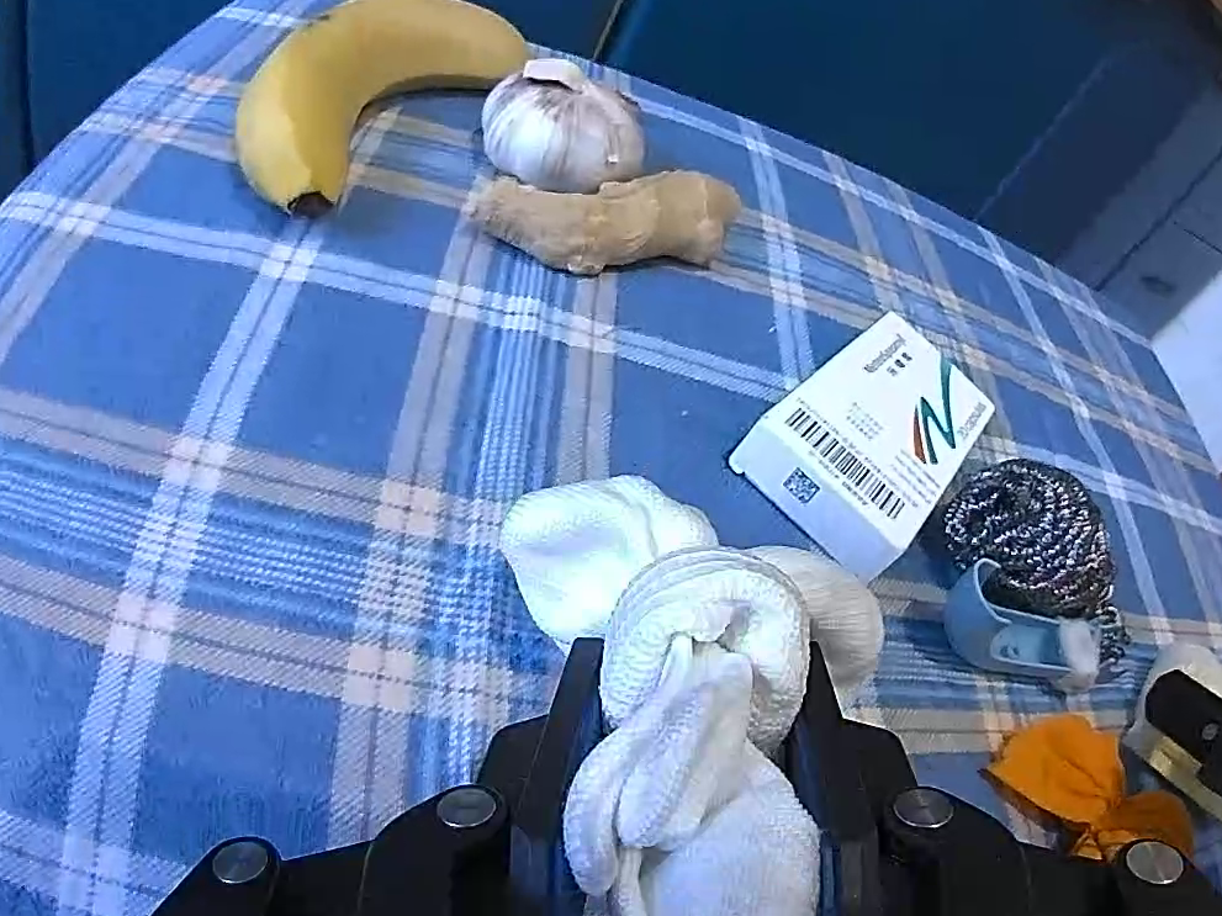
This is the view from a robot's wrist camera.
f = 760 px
Prompt: Using pixel coordinates with the origin at the top-left corner, does the garlic bulb have a larger x value than the banana?
Response: yes

Prompt: Rotate the picture so its right edge becomes the top. Is the banana now above or below the garlic bulb?
Response: below

Prompt: Scanning the photo from its left edge to its right, does the centre come before or after the barcoded carton @ (867, 443)?
Response: before

